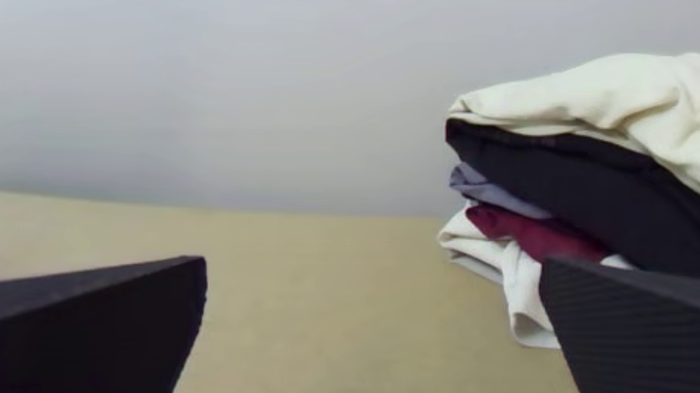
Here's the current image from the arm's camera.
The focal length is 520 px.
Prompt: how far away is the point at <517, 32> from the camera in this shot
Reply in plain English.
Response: The distance between the lens and the point at <517, 32> is 0.573 m.

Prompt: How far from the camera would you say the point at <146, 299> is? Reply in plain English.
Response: The camera sees the point at <146, 299> at a depth of 0.081 m.

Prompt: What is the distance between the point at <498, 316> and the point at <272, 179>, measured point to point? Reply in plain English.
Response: A string stretched from the point at <498, 316> to the point at <272, 179> would measure 0.414 m.

